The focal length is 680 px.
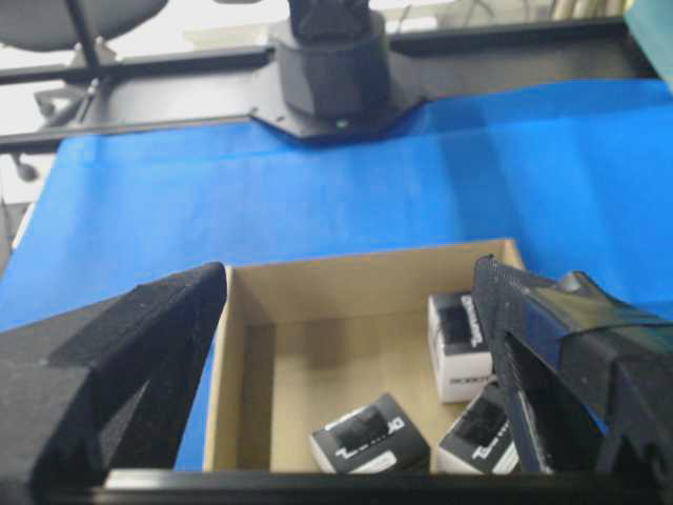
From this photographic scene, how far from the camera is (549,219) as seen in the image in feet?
2.060

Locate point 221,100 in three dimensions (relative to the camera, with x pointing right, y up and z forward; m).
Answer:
(-0.136, 0.198, 0.837)

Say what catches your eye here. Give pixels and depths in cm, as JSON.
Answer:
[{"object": "cardboard box", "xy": [304, 363], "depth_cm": 53.0}, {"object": "cartons", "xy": [368, 431], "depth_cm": 42.1}]

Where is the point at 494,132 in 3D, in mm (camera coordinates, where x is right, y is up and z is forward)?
(174, 140, 734)

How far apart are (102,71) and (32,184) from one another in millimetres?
213

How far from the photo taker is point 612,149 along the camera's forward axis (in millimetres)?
695

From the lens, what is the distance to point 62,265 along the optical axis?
0.637 meters

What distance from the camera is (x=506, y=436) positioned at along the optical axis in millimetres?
411

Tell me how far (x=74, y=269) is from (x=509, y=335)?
56.7 cm

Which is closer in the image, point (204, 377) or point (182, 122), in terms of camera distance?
point (204, 377)

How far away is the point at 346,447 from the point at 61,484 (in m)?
0.344

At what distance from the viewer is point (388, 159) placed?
715 millimetres

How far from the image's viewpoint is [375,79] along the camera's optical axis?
749mm

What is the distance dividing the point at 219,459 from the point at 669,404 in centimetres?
36.6

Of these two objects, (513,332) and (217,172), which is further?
(217,172)

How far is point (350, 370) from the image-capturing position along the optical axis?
52.1 centimetres

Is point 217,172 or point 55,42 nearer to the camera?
point 217,172

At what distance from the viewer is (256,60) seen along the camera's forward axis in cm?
89.7
